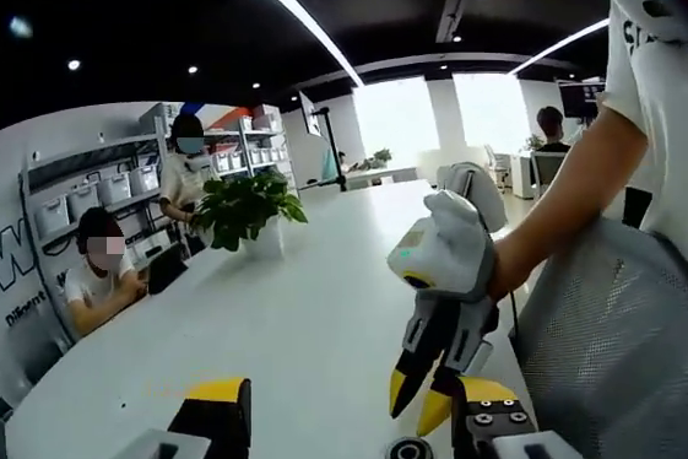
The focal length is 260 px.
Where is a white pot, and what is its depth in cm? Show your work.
Position in the image: (266, 247)
Edge pixels: (252, 257), (281, 233)
Size in pixels = sqrt((281 - 252)^2 + (257 - 233)^2) = 38 px
Real size: about 12.6 cm
Distance from the camera = focal length * real size / size in pixels = 260 * 12.6 / 38 = 86.2 cm
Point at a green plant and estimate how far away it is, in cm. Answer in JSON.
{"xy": [237, 206], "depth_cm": 70.3}
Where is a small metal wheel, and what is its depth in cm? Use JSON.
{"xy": [408, 455], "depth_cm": 17.8}
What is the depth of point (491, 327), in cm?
19.8
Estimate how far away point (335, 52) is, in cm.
278.7
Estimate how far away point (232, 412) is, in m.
0.074
